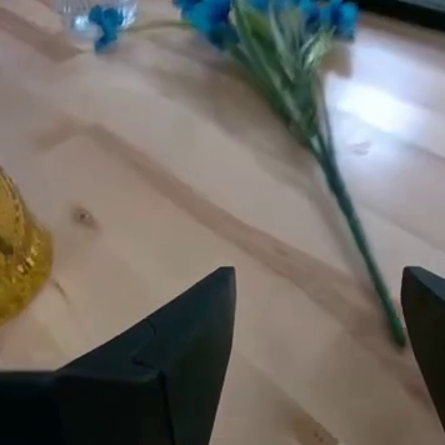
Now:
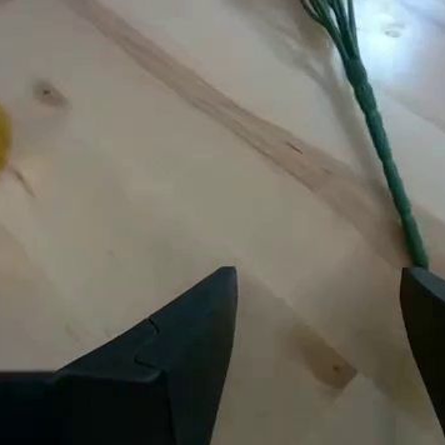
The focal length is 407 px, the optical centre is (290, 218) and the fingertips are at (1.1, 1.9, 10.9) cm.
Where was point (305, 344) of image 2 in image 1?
[291, 419]
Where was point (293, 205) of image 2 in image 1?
[284, 300]
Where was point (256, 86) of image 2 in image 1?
[253, 201]
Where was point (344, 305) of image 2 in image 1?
[327, 382]
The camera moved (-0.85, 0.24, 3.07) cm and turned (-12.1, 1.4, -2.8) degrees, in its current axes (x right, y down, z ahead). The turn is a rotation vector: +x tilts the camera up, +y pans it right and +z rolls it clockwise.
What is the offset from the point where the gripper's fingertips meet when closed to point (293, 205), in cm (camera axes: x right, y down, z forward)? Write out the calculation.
Same point in image 1: (284, 300)
Lens distortion: small
Without the rotation = (284, 300) rotated by (12.1, -1.4, 2.8) degrees = (272, 212)
Parallax in x = 272 - 293 = -21 px
Pixels from centre = 272 - 290 = -18 px
Depth = (focal length * move right - pixels from centre * move ahead) / parallax = (407 * (-0.85) - (-18) * 3.07) / (-21) = (-345.95 - (-55.26)) / (-21) = -290.69 / (-21) = 13.8 cm
Right of the camera = (x - centre x) * depth / focal length = (293 - 290) * 13.8 / 407 = 0.1 cm
Down from the camera = (y - centre y) * depth / focal length = (205 - 218) * 13.8 / 407 = -0.4 cm
Offset = (right, down, depth) - fingertips = (0.1, -0.4, 13.8) - (1.1, 1.9, 10.9) = (-1.0, -2.3, 2.9) cm
Is that point where the fingertips would close? no
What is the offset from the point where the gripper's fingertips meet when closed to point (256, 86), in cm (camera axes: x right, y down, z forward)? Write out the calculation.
Same point in image 1: (253, 201)
Lens distortion: small
Without the rotation = (253, 201) rotated by (12.1, -1.4, 2.8) degrees = (245, 111)
Parallax in y = 111 - 86 = 25 px
Pixels from centre = 111 - 218 = -107 px
Depth = (focal length * move down - pixels from centre * move ahead) / parallax = (407 * 0.24 - (-107) * 3.07) / 25 = (97.68 - (-328.49)) / 25 = 426.17 / 25 = 17.0 cm
Right of the camera = (x - centre x) * depth / focal length = (256 - 290) * 17.0 / 407 = -1.4 cm
Down from the camera = (y - centre y) * depth / focal length = (86 - 218) * 17.0 / 407 = -5.5 cm
Offset = (right, down, depth) - fingertips = (-1.4, -5.5, 17.0) - (1.1, 1.9, 10.9) = (-2.5, -7.4, 6.1) cm
Is that point where the fingertips would close? no
